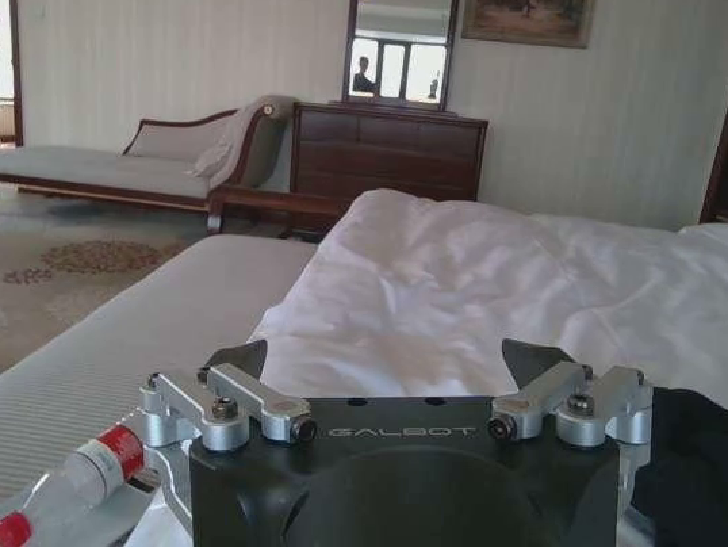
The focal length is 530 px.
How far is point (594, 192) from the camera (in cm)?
356.3
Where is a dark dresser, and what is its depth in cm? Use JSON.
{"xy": [352, 148], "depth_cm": 318.0}
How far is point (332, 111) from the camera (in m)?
3.15
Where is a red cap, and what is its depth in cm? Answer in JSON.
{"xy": [12, 526], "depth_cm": 50.7}
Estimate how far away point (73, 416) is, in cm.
74.8
